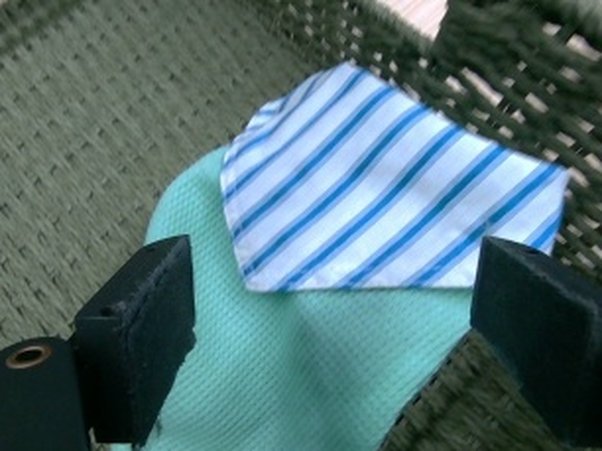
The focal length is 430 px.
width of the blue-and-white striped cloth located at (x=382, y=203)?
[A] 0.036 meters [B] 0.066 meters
[B] 0.066 meters
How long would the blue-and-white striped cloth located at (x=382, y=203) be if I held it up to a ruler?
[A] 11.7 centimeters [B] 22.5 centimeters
[A] 11.7 centimeters
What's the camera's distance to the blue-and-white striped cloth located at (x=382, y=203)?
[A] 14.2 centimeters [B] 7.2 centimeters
[A] 14.2 centimeters
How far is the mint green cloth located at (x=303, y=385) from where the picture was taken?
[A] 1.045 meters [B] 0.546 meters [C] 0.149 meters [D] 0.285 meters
[C] 0.149 meters
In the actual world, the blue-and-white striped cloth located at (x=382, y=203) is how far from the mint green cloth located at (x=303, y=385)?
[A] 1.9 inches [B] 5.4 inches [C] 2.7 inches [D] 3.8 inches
[C] 2.7 inches
